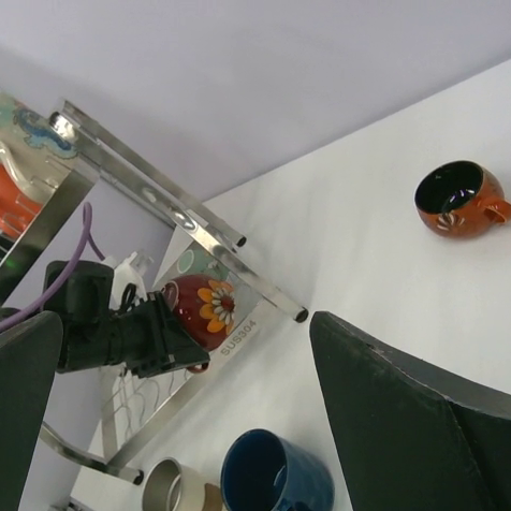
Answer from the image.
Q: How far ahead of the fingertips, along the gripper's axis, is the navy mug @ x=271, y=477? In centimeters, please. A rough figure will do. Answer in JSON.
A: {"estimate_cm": 4}
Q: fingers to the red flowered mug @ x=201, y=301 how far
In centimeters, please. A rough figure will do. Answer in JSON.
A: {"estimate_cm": 38}
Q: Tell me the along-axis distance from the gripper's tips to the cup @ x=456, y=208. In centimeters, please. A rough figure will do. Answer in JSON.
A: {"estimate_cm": 24}
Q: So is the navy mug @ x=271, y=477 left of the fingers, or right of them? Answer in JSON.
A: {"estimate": "right"}
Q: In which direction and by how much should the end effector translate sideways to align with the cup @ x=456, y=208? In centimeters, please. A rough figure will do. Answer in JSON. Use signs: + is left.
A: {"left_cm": -28}
